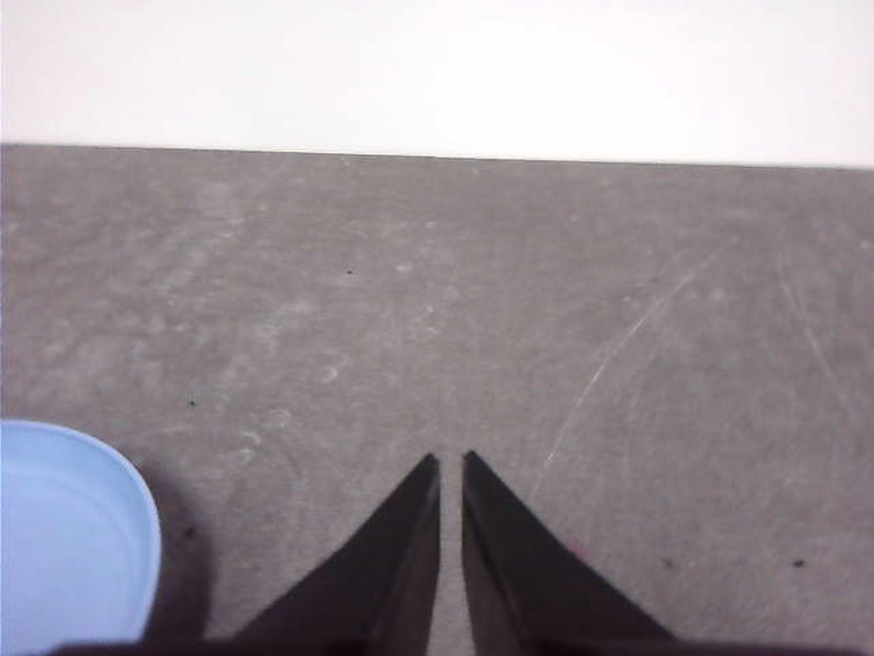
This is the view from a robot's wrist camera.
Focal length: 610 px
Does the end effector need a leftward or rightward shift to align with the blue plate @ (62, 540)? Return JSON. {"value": "left"}
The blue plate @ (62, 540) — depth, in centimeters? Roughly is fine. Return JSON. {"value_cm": 25}
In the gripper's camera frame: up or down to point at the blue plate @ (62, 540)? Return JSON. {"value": "down"}
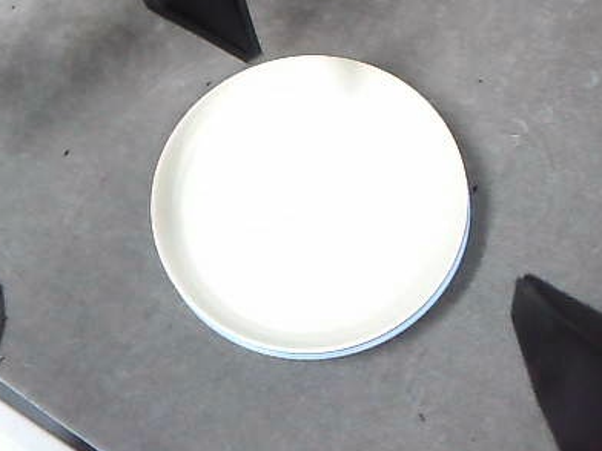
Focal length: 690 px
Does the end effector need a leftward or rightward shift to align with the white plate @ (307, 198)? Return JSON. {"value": "right"}
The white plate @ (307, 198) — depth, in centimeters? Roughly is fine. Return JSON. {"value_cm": 47}
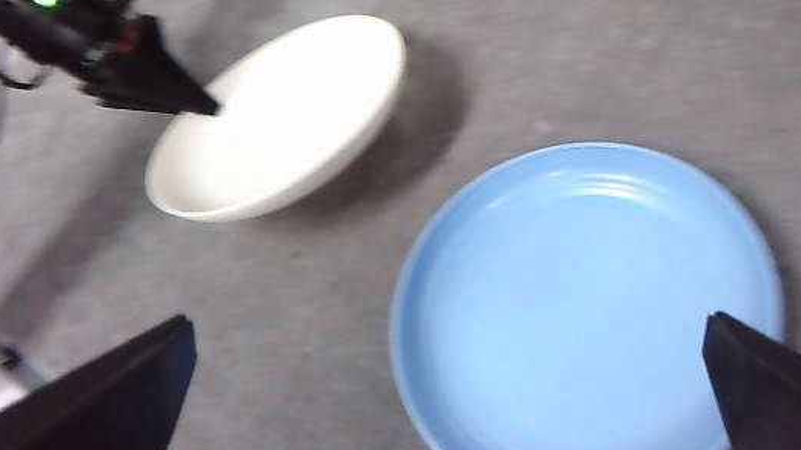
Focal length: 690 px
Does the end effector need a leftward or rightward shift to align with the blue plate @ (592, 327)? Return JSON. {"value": "right"}
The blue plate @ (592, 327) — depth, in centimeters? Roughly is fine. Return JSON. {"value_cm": 37}
